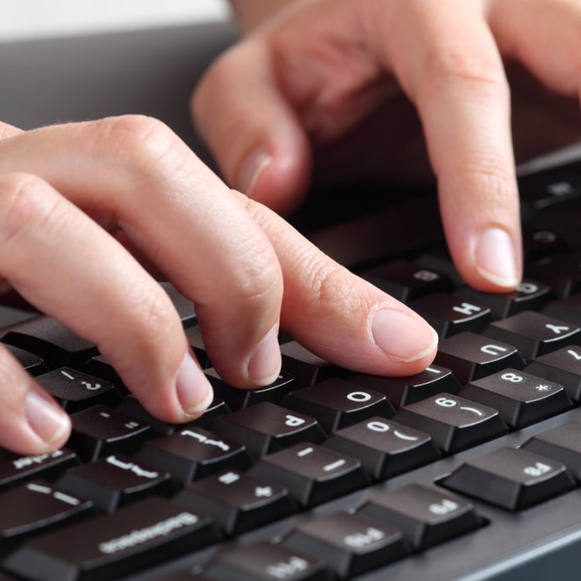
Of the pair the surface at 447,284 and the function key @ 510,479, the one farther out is the surface at 447,284.
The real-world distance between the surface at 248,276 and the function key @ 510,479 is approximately 68 mm.
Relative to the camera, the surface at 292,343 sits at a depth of 389 mm.
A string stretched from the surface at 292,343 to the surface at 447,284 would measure 52 mm.
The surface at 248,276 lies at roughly 359 mm from the camera.
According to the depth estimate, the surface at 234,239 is 359 mm from the camera.
